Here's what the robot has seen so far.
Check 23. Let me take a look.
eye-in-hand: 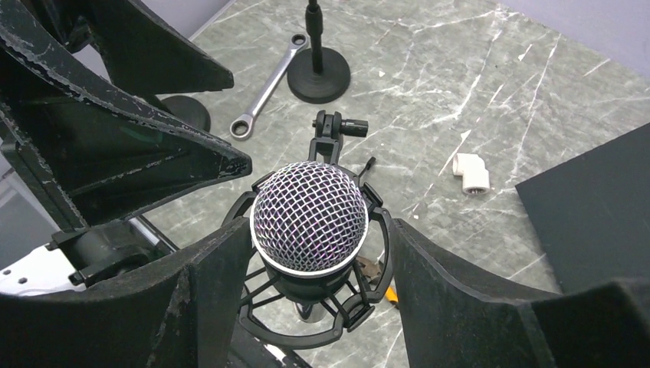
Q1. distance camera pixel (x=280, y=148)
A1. 54.3 cm

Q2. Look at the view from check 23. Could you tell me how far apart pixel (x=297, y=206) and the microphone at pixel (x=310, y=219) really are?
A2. 0.7 cm

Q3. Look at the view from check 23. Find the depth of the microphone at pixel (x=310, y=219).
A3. 13.0 cm

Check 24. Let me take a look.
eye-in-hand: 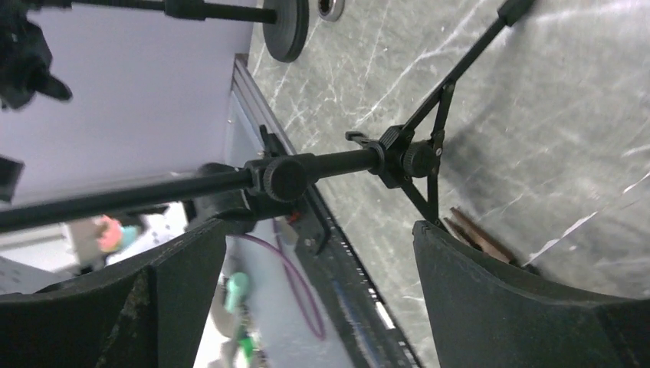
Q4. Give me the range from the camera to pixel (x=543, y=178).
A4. 20.3 cm

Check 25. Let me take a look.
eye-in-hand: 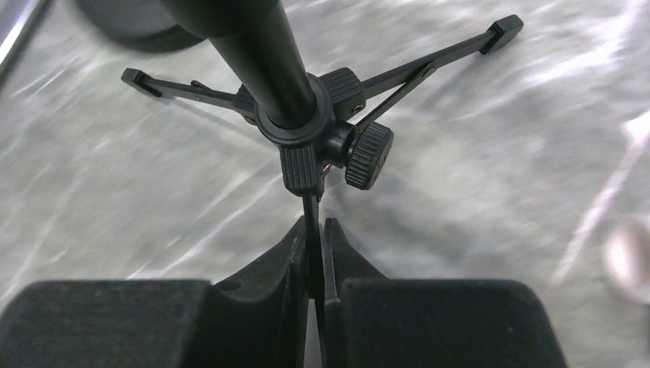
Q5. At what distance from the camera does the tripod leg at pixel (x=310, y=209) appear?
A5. 11.6 cm

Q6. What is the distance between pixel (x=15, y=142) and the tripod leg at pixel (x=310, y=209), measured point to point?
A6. 18.8 cm

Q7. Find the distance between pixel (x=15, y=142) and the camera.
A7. 18.6 cm

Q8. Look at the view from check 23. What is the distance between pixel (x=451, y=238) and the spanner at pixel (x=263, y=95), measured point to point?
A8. 38.2 cm

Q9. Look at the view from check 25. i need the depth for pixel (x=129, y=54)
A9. 18.8 cm

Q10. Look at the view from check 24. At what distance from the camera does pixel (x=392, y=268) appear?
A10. 33.7 cm

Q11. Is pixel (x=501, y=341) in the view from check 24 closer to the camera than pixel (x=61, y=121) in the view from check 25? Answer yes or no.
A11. Yes

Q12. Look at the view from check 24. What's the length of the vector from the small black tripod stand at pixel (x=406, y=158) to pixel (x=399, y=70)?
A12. 11.3 cm

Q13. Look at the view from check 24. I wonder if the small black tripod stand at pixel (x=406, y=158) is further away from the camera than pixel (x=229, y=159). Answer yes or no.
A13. No

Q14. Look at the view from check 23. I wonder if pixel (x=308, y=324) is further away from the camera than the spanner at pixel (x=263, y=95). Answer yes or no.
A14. No

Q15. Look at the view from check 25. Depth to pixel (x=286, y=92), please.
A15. 8.2 cm

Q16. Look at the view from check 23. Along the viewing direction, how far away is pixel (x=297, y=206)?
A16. 13.2 cm

